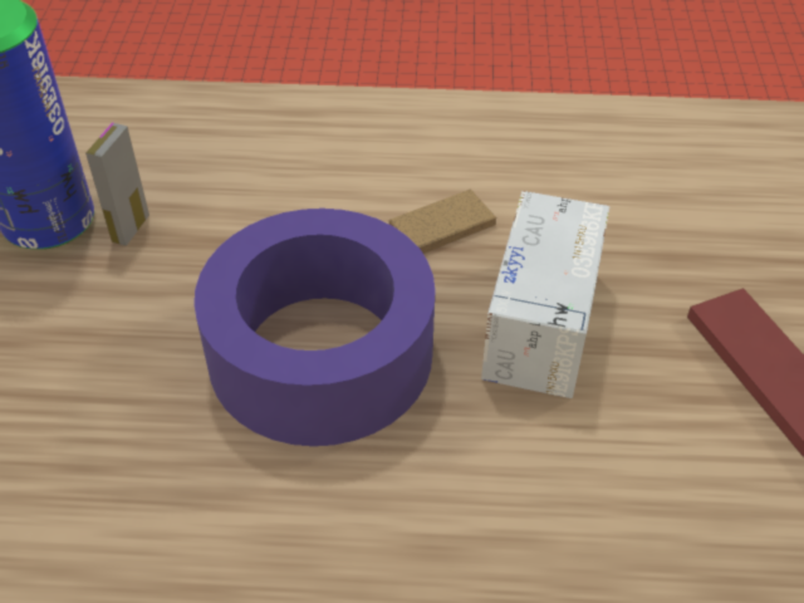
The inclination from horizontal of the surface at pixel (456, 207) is 0°.
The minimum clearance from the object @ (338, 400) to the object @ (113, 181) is 80 mm.
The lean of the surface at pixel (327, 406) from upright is 0°.
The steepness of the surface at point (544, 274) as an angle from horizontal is 0°.
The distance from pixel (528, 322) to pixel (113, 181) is 237 mm.
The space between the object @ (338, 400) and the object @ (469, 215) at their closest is 26 mm.
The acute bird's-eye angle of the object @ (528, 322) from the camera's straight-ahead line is 15°.
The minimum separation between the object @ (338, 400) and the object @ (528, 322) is 26 mm.
